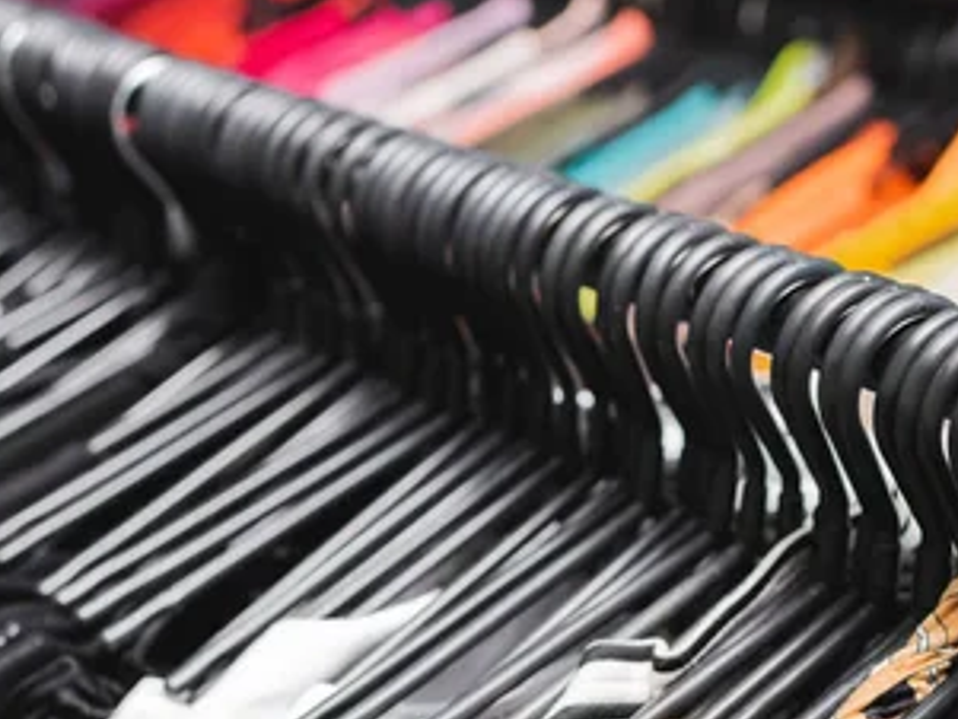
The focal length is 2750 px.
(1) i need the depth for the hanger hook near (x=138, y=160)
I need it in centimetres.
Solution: 119.0 cm.
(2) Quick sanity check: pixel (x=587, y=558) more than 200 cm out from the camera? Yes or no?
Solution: No.
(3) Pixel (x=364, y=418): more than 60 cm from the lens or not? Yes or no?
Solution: Yes.
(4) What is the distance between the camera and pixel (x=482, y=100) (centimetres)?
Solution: 145.8 cm.
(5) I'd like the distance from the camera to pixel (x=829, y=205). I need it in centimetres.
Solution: 131.1 cm.
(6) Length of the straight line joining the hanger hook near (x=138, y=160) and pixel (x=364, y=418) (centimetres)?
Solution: 16.1 cm.
